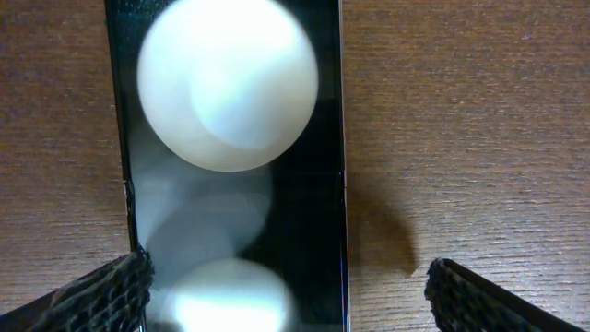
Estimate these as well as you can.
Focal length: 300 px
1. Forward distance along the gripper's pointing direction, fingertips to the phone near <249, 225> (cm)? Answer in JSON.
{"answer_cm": 1.3}
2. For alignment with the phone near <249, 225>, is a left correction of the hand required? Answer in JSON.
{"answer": true}
